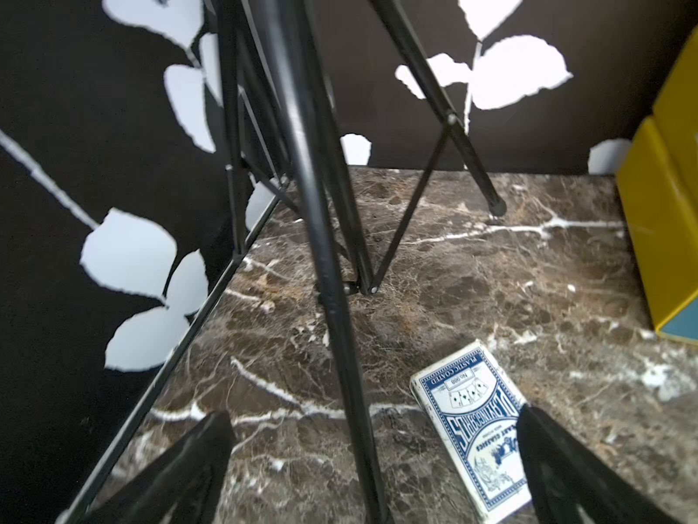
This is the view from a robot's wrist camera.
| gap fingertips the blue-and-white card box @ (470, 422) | 13.9 centimetres |
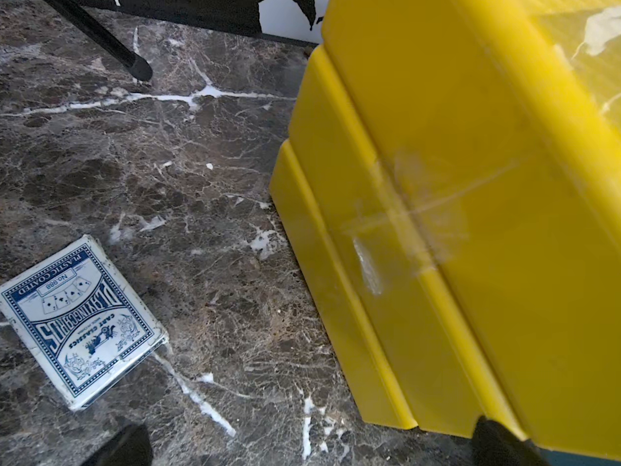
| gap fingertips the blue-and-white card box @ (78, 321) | 19.4 centimetres |
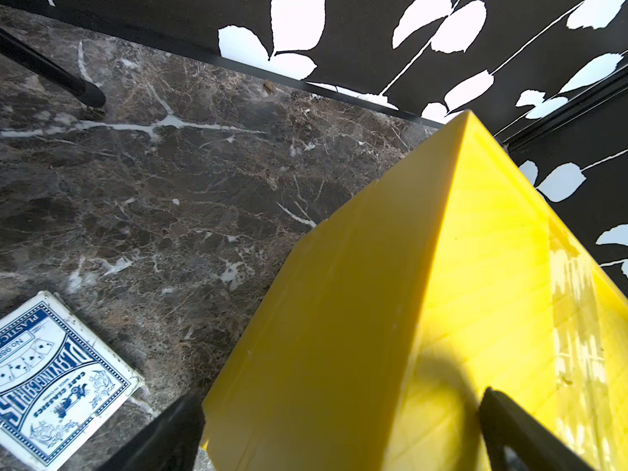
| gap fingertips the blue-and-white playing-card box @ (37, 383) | 21.5 centimetres |
